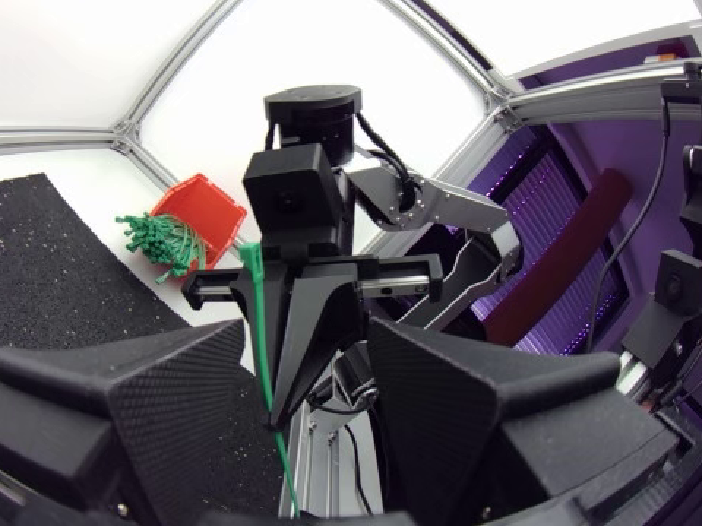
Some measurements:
the surface at 168,246 depth from viewpoint	42.7 cm
farther target (the surface at 328,408, the surface at 275,183)	The surface at 328,408
the surface at 186,243 camera distance	50.7 cm
the surface at 288,85 range from camera	71.0 cm
